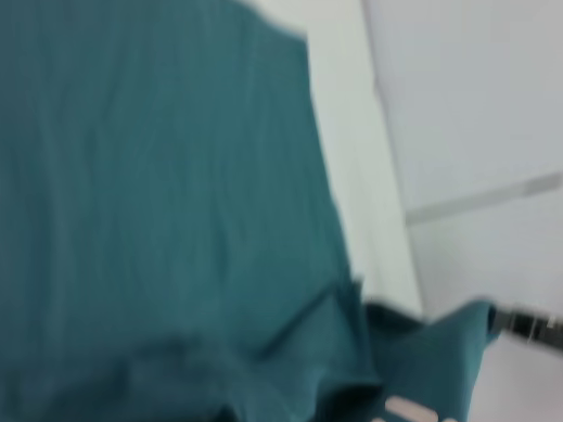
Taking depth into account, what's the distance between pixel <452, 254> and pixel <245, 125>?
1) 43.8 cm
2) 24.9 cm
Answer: 1
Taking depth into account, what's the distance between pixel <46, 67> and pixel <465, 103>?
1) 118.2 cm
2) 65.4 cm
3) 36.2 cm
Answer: 2
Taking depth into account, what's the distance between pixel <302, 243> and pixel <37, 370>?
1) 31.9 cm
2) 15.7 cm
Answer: 1
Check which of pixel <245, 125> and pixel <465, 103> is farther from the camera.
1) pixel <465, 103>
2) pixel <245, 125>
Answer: 1
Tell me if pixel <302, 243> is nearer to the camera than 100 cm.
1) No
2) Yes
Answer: 2
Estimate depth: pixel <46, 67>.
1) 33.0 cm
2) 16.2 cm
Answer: 1
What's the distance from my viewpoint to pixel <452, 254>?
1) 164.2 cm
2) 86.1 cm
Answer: 2
